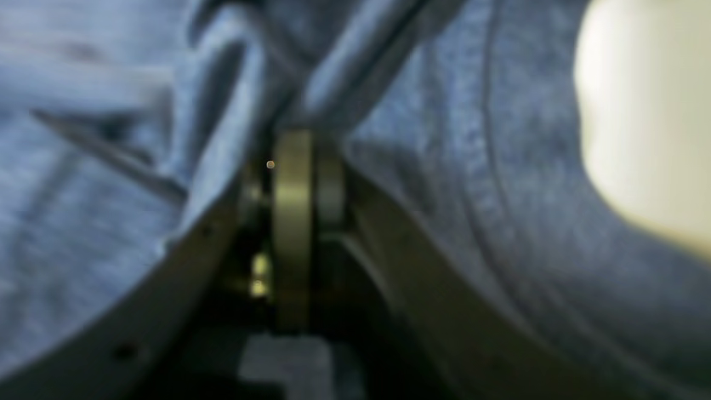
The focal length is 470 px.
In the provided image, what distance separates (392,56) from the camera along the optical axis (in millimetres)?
113

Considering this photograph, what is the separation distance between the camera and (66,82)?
115 mm

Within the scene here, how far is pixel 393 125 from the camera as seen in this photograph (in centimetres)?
11.2

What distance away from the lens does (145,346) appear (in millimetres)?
57

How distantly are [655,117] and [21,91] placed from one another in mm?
159

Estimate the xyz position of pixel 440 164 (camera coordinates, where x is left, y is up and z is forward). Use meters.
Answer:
(-0.019, 0.008, 0.108)

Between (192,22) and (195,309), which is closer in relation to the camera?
(195,309)

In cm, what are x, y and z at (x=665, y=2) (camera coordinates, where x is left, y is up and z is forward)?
(-7.0, 4.5, 11.4)

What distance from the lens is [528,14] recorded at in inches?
4.29

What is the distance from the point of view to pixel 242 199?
93 millimetres

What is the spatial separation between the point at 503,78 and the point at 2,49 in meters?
0.13

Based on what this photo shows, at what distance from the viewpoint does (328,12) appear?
0.369 ft

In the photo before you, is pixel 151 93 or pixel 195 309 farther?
pixel 151 93

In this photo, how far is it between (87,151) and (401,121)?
82 millimetres

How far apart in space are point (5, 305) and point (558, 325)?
0.448ft

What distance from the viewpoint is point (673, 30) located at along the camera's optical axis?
11.4cm

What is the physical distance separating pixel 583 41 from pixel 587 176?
30 mm

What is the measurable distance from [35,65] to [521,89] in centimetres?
12.2

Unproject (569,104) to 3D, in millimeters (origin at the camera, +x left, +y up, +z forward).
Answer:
(-46, 21, 108)

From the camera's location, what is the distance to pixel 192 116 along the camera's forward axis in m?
0.11
